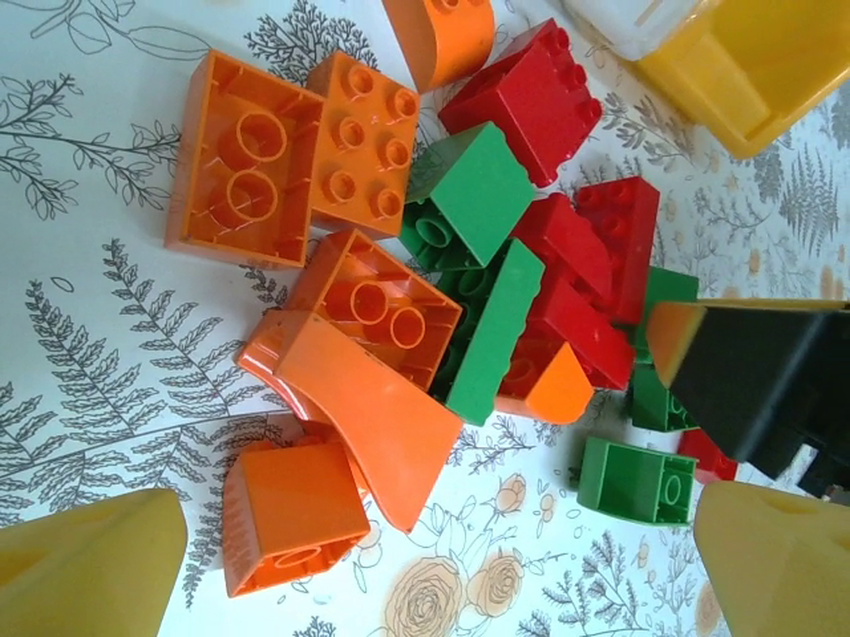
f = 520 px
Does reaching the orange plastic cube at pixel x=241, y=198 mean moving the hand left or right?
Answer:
Left.
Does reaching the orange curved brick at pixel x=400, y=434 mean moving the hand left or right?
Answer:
Left.
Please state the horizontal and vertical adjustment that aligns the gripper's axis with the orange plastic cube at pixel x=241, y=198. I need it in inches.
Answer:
Left: 2.1 inches, then up: 1.6 inches.
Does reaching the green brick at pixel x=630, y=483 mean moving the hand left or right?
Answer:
Right.
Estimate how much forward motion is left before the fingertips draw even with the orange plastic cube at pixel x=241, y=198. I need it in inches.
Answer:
Approx. 2.7 inches.
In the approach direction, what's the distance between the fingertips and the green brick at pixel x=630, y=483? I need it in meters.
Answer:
Approx. 0.105 meters.
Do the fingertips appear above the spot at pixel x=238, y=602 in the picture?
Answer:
Yes.
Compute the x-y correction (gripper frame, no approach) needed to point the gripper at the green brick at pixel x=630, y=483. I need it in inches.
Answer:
Right: 3.4 inches, then down: 3.7 inches.
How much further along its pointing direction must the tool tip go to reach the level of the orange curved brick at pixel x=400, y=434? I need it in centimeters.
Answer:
Approx. 5.1 centimeters.
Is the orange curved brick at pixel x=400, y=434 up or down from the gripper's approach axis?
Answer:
Down.
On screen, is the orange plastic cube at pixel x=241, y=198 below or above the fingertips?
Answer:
Above.
